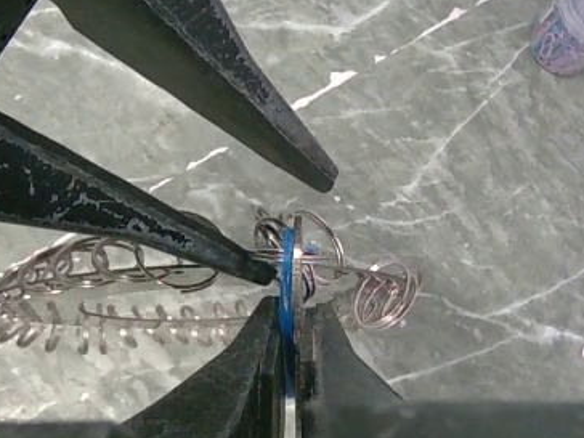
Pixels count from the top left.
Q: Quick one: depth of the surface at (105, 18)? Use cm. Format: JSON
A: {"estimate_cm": 12}
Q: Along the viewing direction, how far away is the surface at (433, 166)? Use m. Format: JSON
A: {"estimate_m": 0.45}
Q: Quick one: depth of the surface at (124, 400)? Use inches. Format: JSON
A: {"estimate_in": 14}
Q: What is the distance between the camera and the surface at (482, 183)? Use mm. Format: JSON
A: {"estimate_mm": 455}
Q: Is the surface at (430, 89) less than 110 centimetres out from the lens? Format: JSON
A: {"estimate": true}
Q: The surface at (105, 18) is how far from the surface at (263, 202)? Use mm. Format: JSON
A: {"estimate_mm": 294}
